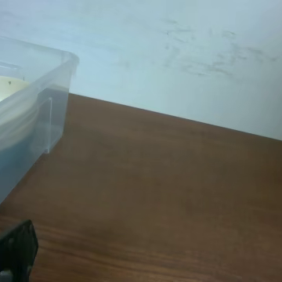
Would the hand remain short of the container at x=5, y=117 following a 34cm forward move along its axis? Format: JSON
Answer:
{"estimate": false}
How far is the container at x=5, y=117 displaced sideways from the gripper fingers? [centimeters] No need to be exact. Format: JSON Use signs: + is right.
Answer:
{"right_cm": -15}
